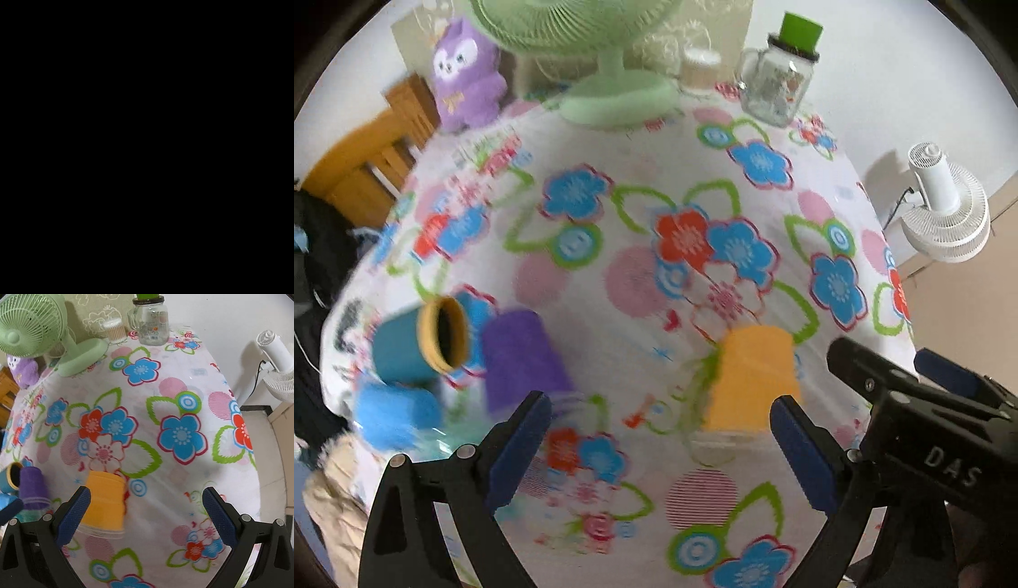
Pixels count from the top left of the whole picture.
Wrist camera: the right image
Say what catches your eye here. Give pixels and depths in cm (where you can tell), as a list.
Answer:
- blue cup (395,418)
- purple cup (522,357): 15.7 cm
- orange cup (753,377)

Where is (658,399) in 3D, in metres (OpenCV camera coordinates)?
(-0.001, 0.066, 0.211)

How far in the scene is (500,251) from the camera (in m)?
0.24

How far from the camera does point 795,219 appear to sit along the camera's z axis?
269mm

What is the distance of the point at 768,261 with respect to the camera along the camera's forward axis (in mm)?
250

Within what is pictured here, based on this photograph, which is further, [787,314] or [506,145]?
[506,145]

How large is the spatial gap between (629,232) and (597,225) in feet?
0.11

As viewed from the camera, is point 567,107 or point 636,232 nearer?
point 636,232

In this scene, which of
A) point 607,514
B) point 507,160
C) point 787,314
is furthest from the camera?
point 507,160

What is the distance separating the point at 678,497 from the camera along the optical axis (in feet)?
0.62

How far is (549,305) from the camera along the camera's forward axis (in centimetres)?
22.8

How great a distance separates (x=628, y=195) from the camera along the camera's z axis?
264 mm

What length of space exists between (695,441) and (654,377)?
0.199 ft

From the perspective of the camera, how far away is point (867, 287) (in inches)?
9.89

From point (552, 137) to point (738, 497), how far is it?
448 mm

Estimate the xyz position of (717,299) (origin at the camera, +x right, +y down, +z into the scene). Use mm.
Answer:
(50, -14, 235)

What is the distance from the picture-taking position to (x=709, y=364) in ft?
0.72

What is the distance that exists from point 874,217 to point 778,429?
0.37 metres
